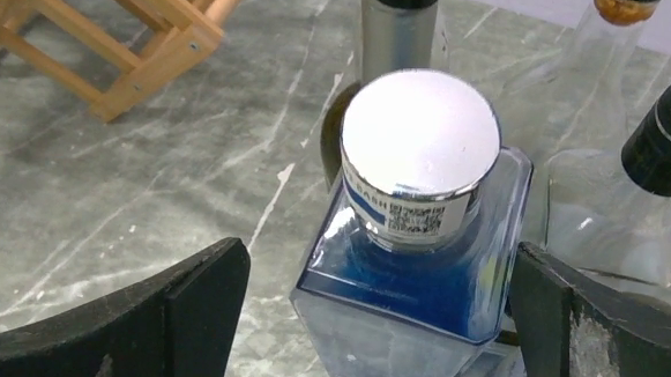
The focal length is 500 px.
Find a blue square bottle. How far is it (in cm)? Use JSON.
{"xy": [417, 263], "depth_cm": 13.4}
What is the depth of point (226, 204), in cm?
43.8
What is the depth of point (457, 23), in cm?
55.4
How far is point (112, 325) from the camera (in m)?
0.083
